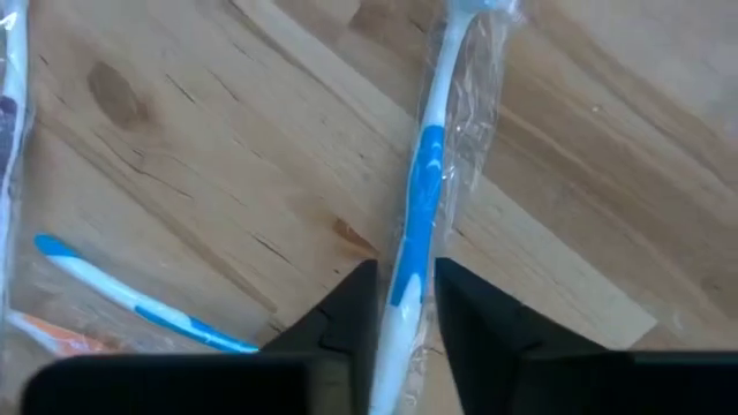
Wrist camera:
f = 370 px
How far away from the viewer does the spot at [393, 251] sit (centimetres)?
Answer:
Depth: 13.4 cm.
Depth comparison between the spot at [495, 377] and the spot at [584, 39]: which is farther?
Answer:
The spot at [584, 39] is farther.
How far is the spot at [590, 383] from where the picture was taken (centimetres)?
Answer:
Roughly 4.1 cm.
